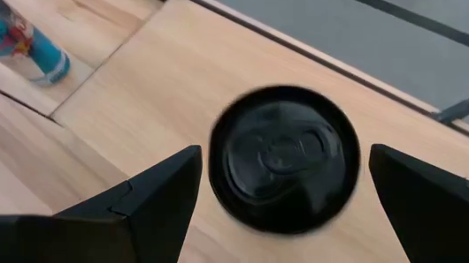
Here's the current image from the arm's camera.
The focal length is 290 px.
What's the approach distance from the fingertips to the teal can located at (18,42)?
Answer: In the gripper's forward direction, the gap from the tips to the teal can located at (18,42) measures 20.8cm.
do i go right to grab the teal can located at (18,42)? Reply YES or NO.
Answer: NO.
